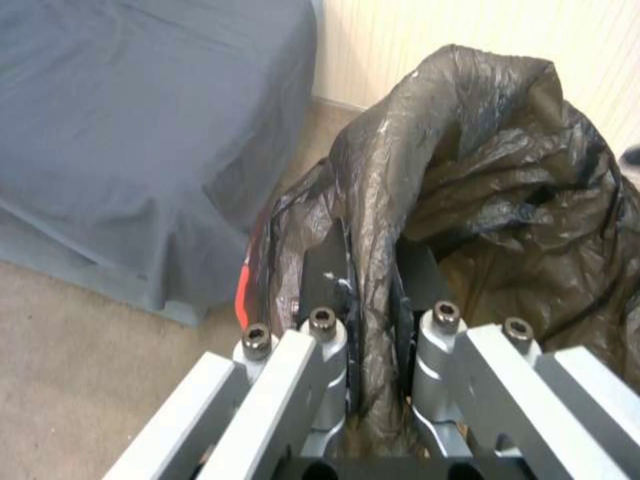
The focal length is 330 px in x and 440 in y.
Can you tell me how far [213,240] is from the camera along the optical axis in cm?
45.3

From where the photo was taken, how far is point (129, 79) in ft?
1.746

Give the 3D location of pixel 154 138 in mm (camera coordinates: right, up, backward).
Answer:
(-232, 111, -454)

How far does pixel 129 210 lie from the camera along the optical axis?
41.0cm

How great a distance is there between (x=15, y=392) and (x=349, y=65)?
1011mm

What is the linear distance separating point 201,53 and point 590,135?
604 millimetres

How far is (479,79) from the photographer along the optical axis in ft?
0.503

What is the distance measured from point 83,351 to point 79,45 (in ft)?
1.344

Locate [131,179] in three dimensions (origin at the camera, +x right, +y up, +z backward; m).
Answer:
(-0.239, 0.062, -0.411)

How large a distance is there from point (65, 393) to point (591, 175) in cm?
71.4

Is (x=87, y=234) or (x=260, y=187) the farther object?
(x=260, y=187)

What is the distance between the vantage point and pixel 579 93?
953 millimetres

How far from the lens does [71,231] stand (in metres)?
0.427

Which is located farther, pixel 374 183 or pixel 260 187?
pixel 260 187

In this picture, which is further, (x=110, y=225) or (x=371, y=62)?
(x=371, y=62)

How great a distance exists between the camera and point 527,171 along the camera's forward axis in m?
0.199

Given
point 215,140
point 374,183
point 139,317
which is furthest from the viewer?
point 139,317

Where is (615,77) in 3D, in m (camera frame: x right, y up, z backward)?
(0.815, 0.350, -0.914)

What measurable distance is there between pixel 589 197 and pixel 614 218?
0.061ft

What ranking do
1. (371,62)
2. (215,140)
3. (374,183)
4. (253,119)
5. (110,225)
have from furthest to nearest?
(371,62), (253,119), (215,140), (110,225), (374,183)

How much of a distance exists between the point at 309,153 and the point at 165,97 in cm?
50.5

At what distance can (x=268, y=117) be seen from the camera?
588 mm

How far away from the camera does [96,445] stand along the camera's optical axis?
501mm
